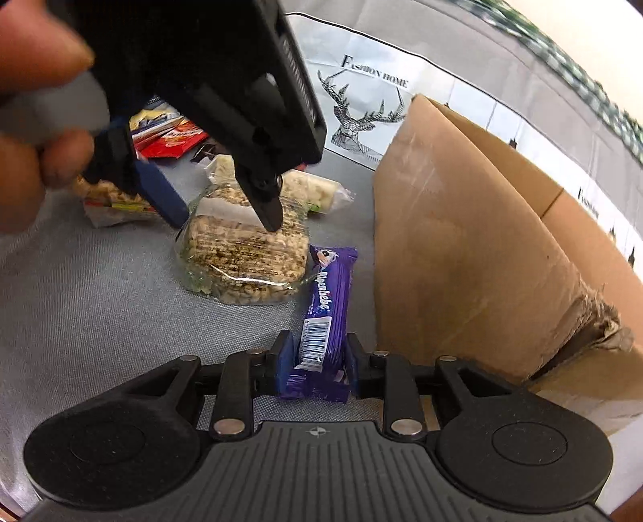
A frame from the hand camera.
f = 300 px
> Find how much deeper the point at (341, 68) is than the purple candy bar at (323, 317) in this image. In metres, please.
About 0.316 meters
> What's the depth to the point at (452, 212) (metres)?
About 0.152 meters
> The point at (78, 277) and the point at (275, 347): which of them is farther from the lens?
The point at (78, 277)
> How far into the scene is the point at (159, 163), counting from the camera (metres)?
About 0.257 meters
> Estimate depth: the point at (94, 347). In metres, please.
About 0.122 meters
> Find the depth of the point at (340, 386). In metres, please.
About 0.124 meters
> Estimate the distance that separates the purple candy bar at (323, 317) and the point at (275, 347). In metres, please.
About 0.038 meters
